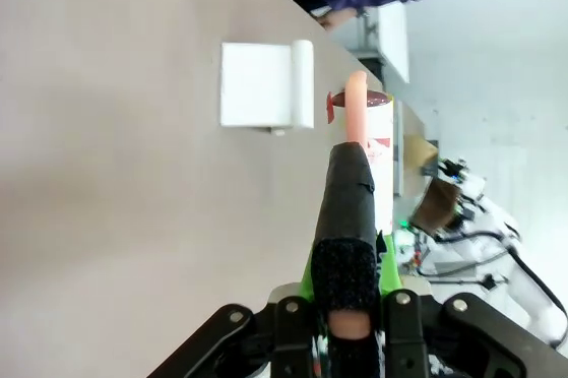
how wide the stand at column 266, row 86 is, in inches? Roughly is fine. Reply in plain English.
The true width of the stand at column 266, row 86 is 4 in.
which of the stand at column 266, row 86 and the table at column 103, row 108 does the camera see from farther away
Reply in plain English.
Of the stand at column 266, row 86 and the table at column 103, row 108, the one farther from the camera is the stand.
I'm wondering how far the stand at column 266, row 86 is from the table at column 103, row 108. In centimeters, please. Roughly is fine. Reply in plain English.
From the table at column 103, row 108 to the stand at column 266, row 86 it is 21 cm.
